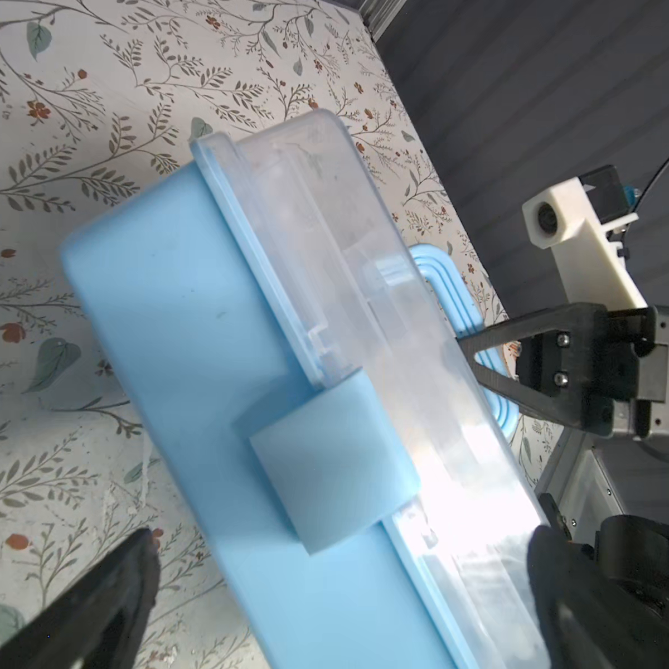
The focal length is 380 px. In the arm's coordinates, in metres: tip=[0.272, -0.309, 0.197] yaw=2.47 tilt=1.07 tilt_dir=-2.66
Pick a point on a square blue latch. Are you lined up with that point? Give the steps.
Square blue latch: at (326, 469)
Where the gripper would land if lowered vertically: (263, 549)
Error right in the picture ~ 0.007 m
Error up in the picture ~ 0.021 m
Picture right, in the arm's axes = (cos(yaw), sin(yaw)) = (cos(2.47), sin(2.47)) = (-0.783, 0.622)
Picture up, in the arm's axes = (-sin(yaw), cos(yaw)) = (-0.622, -0.783)
Move = error right * picture right + error up * picture up = 0.007 * (-0.783, 0.622) + 0.021 * (-0.622, -0.783) = (-0.019, -0.012) m
Target = tip + move = (0.272, -0.309) + (-0.019, -0.012) = (0.253, -0.321) m
Length of the move = sqrt((-0.019)**2 + (-0.012)**2) = 0.022 m
Lined up (within 0.02 m)? 0.022 >= 0.02, so no
